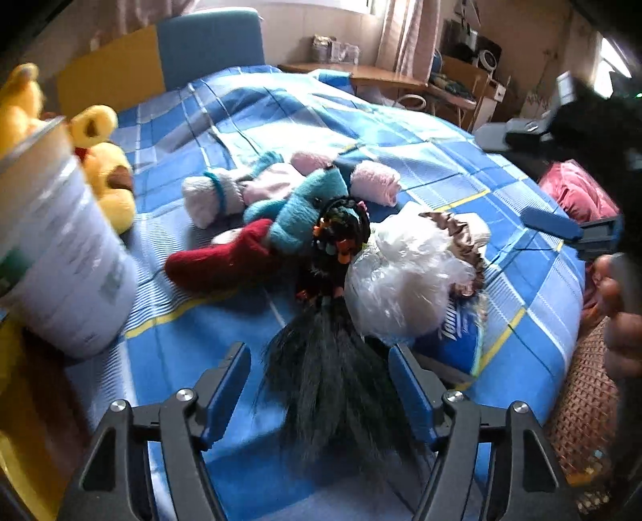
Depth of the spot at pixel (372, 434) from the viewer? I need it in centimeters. 10.5 centimetres
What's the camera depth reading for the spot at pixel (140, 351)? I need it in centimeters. 14.4 centimetres
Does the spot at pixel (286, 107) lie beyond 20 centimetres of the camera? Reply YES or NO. YES
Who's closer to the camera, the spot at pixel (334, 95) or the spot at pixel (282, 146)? the spot at pixel (282, 146)
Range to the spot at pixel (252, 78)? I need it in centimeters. 41.6 centimetres
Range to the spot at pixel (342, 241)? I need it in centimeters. 14.2 centimetres
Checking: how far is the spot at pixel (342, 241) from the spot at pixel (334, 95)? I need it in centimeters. 46.6 centimetres
